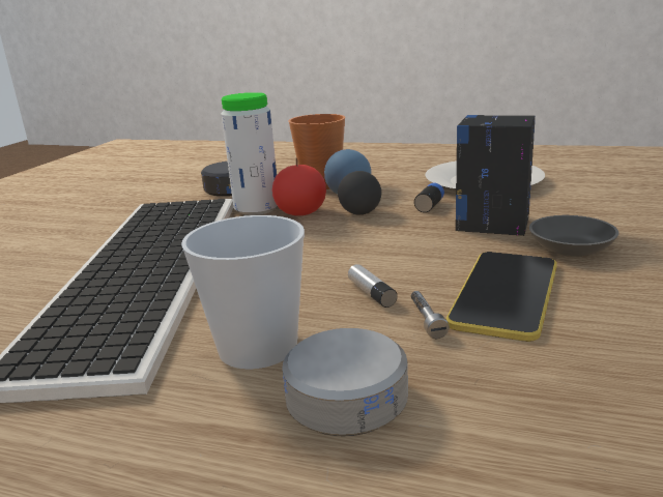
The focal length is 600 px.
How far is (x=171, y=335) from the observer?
50.8cm

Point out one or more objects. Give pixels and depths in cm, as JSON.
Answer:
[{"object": "box", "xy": [494, 173], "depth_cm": 66.2}, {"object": "cup", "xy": [317, 139], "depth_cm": 85.6}, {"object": "can", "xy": [345, 381], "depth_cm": 38.0}, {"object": "phone", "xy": [505, 296], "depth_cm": 52.7}]

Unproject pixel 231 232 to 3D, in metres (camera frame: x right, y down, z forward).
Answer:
(-0.082, -0.013, 0.496)

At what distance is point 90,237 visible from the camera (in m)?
0.765

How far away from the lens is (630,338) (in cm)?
46.7

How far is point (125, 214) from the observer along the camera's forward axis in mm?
843

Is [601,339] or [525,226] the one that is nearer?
[601,339]

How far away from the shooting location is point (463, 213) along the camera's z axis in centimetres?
69.2

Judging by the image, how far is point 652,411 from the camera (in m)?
0.385

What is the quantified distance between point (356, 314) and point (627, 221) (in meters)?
0.377

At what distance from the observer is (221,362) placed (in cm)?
47.5

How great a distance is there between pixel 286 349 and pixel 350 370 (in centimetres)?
9.2

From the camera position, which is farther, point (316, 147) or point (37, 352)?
point (316, 147)

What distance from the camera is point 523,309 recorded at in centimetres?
50.5

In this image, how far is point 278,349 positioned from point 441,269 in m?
0.218

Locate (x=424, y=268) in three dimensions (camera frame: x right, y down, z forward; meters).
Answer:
(0.095, 0.021, 0.613)

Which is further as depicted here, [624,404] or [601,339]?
[601,339]

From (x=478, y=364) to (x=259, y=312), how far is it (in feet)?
0.550
